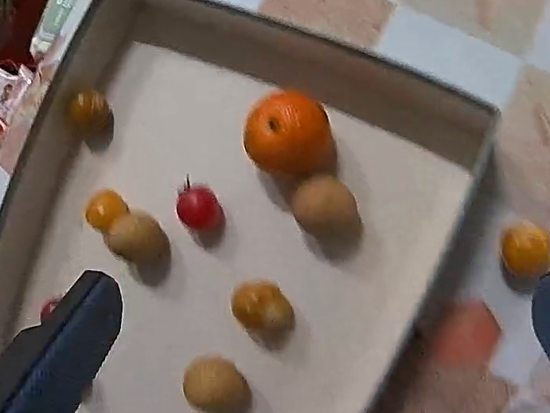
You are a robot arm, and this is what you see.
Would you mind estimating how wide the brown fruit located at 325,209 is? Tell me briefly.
Probably around 0.025 meters.
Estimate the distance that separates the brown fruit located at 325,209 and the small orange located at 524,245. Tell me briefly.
Looks like 0.079 meters.
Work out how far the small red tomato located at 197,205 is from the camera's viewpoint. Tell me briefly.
Approximately 0.208 meters.
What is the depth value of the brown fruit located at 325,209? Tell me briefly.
Its depth is about 0.190 meters.
